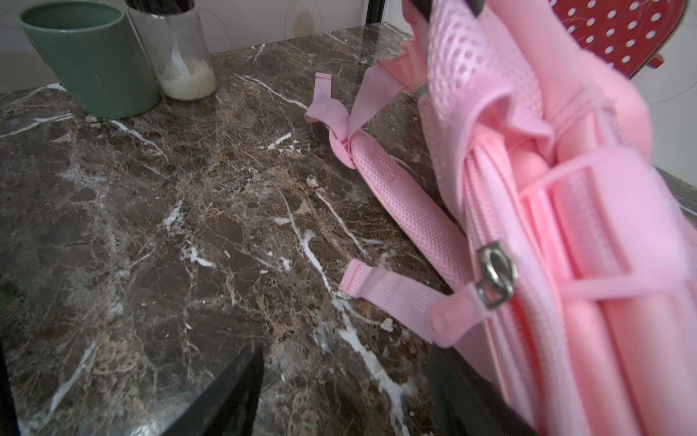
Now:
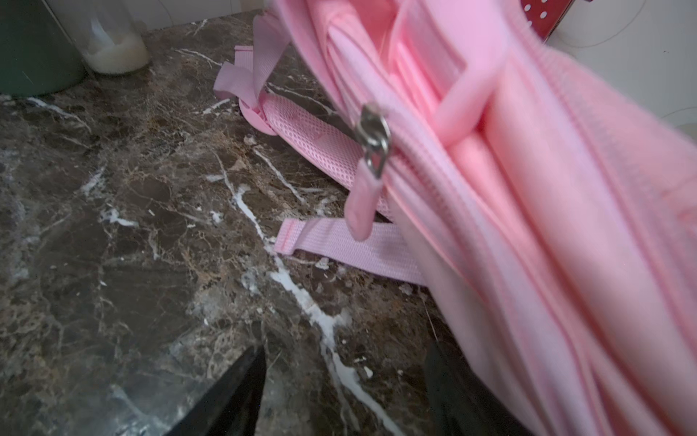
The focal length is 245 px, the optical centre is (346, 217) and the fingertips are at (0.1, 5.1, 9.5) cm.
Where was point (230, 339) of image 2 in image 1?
[306, 399]
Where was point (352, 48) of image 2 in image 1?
[496, 179]
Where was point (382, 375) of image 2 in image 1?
out of view
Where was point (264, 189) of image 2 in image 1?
[328, 237]
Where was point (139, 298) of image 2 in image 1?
[222, 346]
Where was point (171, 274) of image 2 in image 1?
[249, 322]
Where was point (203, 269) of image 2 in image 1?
[278, 320]
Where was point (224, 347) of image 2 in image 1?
[301, 407]
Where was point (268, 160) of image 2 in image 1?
[330, 205]
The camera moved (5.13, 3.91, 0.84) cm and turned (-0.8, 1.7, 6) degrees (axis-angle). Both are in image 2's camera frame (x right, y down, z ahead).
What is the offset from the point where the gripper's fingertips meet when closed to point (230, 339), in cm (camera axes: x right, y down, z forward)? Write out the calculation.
Same point in image 1: (306, 399)
Lens distortion: small
Without the rotation = (306, 399) rotated by (0.8, -1.7, -6) degrees = (318, 398)
Parallax in x = 318 − 230 = 88 px
Pixels from centre = 318 − 346 = -28 px
Depth = (focal length × move right − pixels from centre × move ahead) / parallax = (245 × 5.13 − (-28) × 0.84) / 88 = (1256.85 − (-23.52)) / 88 = 1280.37 / 88 = 14.5 cm
Right of the camera ≈ -6.9 cm
Down from the camera ≈ 6.7 cm
From the fingertips = (right, down, depth) − fingertips = (-6.9, 6.7, 14.5) − (0.1, 5.1, 9.5) = (-7.0, 1.6, 5.0) cm
Between the fingers? no
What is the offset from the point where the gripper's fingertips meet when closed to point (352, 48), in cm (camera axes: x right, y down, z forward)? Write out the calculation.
Same point in image 1: (496, 179)
Lens distortion: small
Without the rotation = (496, 179) rotated by (0.8, -1.7, -6) degrees = (482, 161)
Parallax in x = 482 − 352 = 130 px
Pixels from centre = 482 − 346 = 136 px
Depth = (focal length × move right − pixels from centre × move ahead) / parallax = (245 × 5.13 − 136 × 0.84) / 130 = (1256.85 − 114.24) / 130 = 1142.61 / 130 = 8.8 cm
Right of the camera ≈ 0.2 cm
Down from the camera ≈ -5.7 cm
From the fingertips = (right, down, depth) − fingertips = (0.2, -5.7, 8.8) − (0.1, 5.1, 9.5) = (0.1, -10.8, -0.7) cm
Between the fingers? no
